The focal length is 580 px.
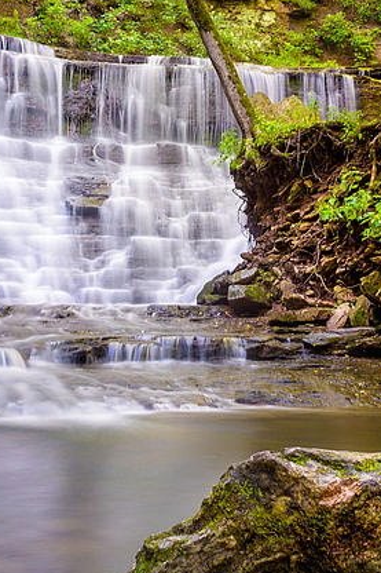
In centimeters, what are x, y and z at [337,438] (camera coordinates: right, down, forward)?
(97, 99, 429)

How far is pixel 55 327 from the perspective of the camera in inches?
305

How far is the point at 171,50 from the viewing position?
18.5 m

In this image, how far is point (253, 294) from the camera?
27.4 feet

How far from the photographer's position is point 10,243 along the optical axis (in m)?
10.3

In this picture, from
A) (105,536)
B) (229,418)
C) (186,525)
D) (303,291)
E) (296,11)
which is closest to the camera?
(186,525)

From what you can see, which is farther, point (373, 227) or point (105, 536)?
point (373, 227)

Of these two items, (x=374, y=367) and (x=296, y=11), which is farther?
(x=296, y=11)

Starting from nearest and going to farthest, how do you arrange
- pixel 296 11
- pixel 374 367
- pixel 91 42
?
pixel 374 367, pixel 91 42, pixel 296 11

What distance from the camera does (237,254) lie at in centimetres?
1187

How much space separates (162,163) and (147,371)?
375 inches

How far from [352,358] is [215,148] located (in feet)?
34.9

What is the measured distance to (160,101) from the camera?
624 inches

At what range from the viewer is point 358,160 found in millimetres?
8523

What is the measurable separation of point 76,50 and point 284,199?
1065cm

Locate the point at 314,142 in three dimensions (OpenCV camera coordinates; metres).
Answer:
(1.87, -2.23, 8.80)

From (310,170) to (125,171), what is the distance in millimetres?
6235

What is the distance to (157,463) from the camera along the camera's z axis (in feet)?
12.5

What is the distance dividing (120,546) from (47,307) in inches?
257

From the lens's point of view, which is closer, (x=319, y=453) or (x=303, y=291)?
(x=319, y=453)

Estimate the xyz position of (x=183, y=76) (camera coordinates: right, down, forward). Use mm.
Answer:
(-196, -6144, 16147)

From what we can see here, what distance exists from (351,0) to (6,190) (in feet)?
51.1

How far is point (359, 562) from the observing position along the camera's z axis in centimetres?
130
